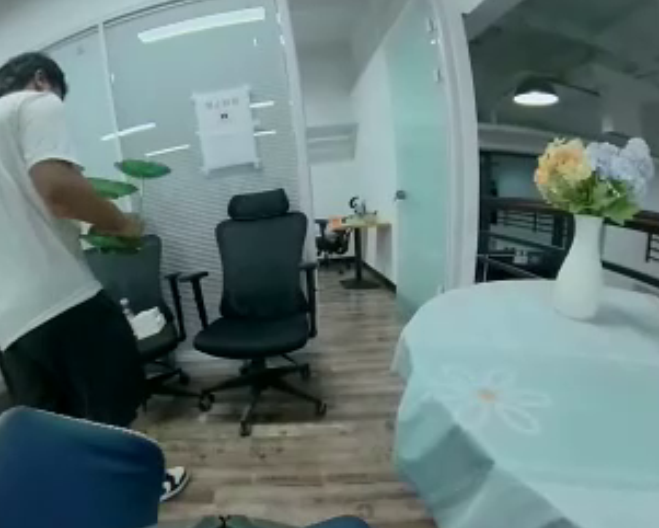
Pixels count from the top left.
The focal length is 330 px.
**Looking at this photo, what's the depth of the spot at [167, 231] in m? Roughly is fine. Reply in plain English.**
Somewhere near 1.9 meters.

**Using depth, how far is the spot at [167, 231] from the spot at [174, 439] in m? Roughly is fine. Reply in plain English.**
That's roughly 1.3 meters.

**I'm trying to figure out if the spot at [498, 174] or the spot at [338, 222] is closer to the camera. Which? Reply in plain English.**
I'd say the spot at [338, 222].

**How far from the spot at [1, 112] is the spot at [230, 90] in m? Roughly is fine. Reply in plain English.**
Close to 1.5 meters.

